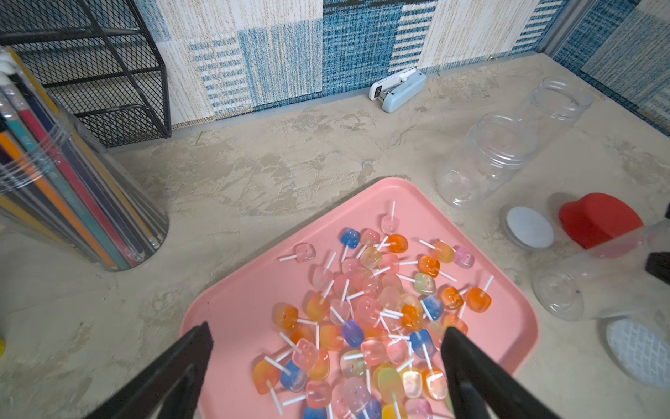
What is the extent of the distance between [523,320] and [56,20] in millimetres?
576

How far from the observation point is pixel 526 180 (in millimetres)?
352

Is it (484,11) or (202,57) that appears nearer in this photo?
(202,57)

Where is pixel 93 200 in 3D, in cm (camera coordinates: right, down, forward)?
(-20.3, -0.7, 19.2)

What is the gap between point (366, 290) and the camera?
254mm

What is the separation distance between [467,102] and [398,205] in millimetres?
267

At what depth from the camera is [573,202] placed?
319mm

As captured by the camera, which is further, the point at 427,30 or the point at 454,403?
the point at 427,30

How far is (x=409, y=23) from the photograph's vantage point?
41.9 cm

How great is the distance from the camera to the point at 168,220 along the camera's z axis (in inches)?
11.27

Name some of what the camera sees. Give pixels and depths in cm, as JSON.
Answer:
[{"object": "candies", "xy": [365, 311], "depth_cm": 24.3}, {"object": "pink tray", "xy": [236, 293], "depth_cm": 24.6}]

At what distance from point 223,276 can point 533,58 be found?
0.720 metres

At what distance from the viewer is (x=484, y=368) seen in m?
0.079

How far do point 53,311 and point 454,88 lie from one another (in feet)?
2.086

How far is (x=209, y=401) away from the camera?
0.202 metres

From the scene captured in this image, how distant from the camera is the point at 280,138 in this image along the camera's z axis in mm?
366

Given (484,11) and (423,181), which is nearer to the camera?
(423,181)

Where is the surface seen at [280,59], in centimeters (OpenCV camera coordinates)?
(-8.9, -22.5, 37.5)
